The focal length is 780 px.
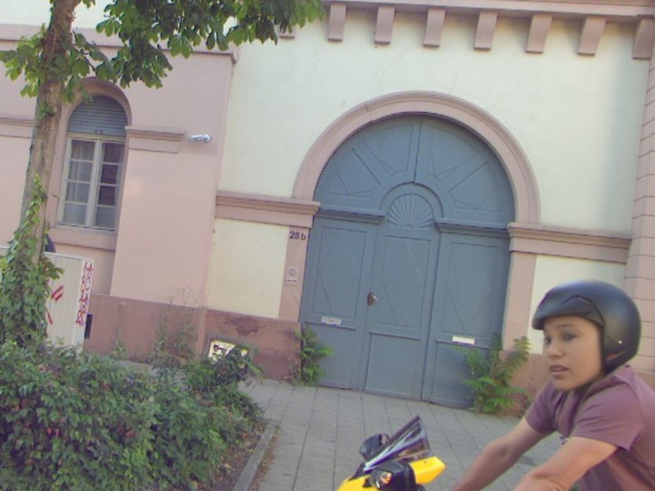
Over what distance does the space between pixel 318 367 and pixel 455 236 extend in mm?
2623

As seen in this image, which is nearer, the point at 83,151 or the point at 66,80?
the point at 66,80

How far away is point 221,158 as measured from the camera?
11.3 m

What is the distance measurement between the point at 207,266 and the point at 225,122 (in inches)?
80.4

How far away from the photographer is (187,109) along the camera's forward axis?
11058mm

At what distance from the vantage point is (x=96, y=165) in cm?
1154

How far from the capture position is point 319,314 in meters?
11.5

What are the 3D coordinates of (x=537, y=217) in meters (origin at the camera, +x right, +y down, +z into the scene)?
(2.73, -0.36, 11.28)

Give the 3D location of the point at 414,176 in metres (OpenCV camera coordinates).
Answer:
(1.17, -0.93, 11.59)

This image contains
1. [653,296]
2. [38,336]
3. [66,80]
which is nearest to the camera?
[38,336]

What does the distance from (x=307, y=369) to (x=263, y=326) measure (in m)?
0.85

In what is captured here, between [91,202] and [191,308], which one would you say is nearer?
[191,308]

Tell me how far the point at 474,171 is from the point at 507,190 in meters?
0.49

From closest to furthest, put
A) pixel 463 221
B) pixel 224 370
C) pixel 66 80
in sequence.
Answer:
1. pixel 66 80
2. pixel 224 370
3. pixel 463 221

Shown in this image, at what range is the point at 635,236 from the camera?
11.1 meters

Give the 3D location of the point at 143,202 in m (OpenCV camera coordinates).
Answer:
(-2.66, -0.60, 11.03)

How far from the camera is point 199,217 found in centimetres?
1097

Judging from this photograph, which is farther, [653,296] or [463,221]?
[463,221]

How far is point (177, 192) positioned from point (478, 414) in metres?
5.01

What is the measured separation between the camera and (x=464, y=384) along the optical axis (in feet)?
37.1

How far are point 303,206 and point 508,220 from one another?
2.82 metres

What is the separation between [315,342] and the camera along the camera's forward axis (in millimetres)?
11109

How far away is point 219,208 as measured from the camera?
37.2 feet
